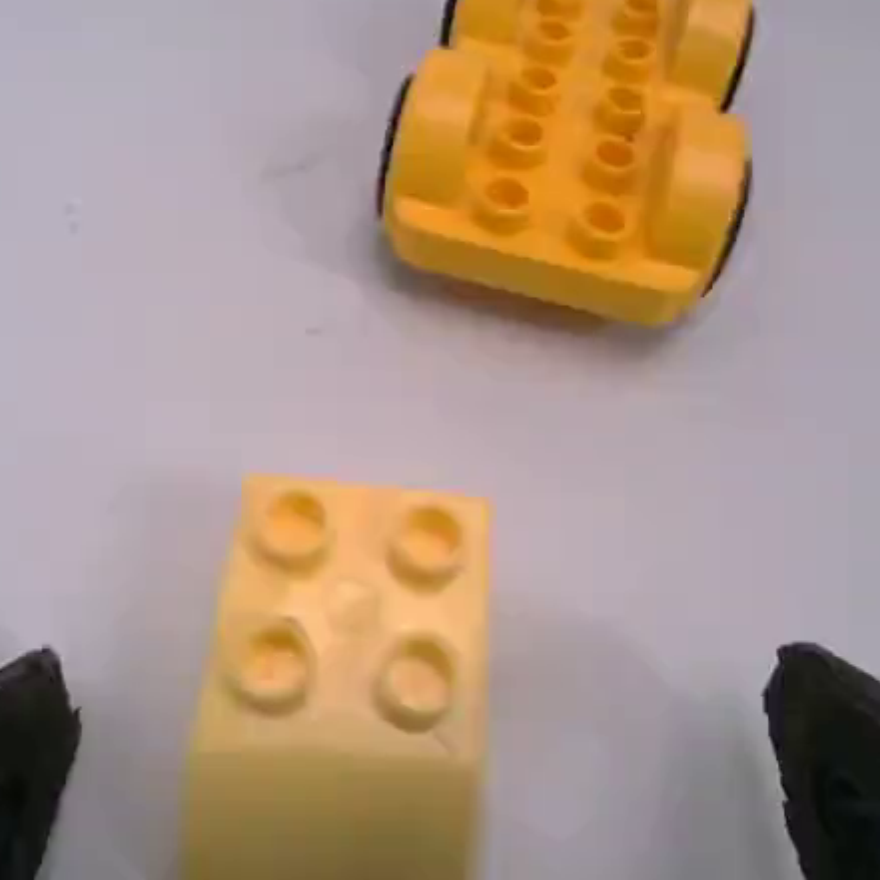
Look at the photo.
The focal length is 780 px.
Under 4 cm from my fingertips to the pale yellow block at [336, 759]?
Yes.
